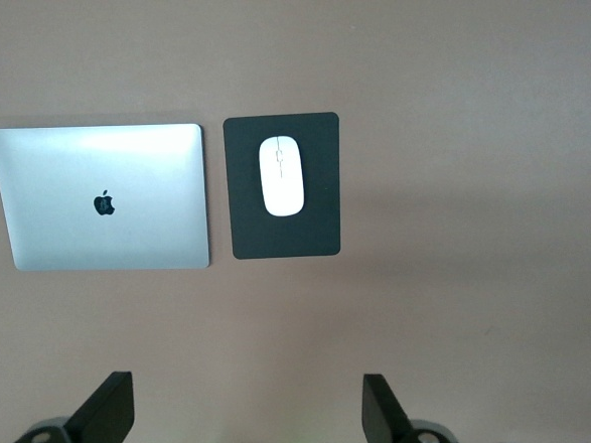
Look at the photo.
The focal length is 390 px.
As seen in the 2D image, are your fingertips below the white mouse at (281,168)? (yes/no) yes
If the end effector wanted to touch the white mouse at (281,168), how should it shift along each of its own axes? 2.3 cm right / 13.6 cm up / 39.0 cm forward
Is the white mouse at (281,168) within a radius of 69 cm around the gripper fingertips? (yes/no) yes
